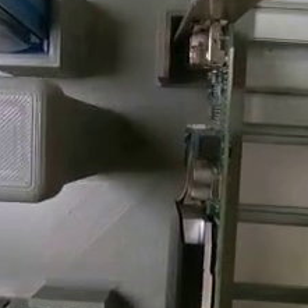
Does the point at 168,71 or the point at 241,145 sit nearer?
the point at 168,71

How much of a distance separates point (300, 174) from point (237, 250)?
0.048 m

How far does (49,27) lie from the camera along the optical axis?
227mm

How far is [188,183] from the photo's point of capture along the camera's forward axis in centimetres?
21.4

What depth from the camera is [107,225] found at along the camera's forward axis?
0.266 metres

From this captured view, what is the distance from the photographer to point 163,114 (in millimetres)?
263

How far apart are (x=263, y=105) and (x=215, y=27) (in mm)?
92

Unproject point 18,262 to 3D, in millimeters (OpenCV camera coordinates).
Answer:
(-66, 54, 269)

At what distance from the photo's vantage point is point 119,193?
0.869 ft

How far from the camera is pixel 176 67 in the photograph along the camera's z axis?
0.239 metres

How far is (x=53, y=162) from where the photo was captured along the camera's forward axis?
0.429ft

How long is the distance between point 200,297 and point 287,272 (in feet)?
0.310

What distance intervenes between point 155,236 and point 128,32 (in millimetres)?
97

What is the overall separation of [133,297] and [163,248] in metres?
0.029

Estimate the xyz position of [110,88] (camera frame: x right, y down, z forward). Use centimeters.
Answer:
(-2.0, -3.0, 26.4)

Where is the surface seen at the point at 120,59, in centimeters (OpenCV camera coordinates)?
(-1.5, -4.4, 26.3)

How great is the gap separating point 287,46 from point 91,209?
12.3 cm

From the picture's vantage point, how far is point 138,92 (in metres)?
0.263

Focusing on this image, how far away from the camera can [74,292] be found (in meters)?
0.258
